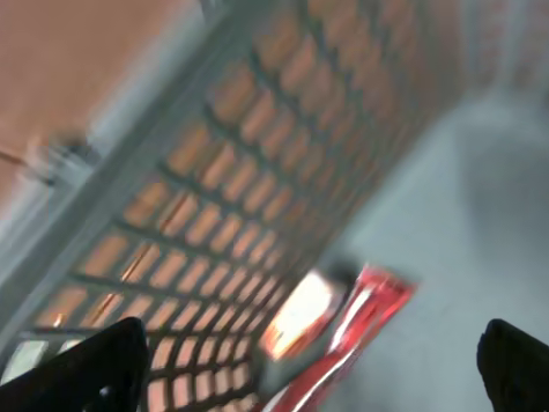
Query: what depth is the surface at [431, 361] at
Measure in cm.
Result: The surface at [431, 361] sits about 29.0 centimetres away.
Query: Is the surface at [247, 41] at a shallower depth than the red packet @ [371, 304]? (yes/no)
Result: yes
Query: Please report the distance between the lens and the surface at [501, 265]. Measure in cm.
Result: Somewhere near 28.2 centimetres.
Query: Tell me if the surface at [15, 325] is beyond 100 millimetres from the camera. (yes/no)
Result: yes
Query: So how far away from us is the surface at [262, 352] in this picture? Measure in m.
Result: Estimated at 0.358 metres.
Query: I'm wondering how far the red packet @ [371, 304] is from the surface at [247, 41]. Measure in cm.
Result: Looks like 23.6 centimetres.
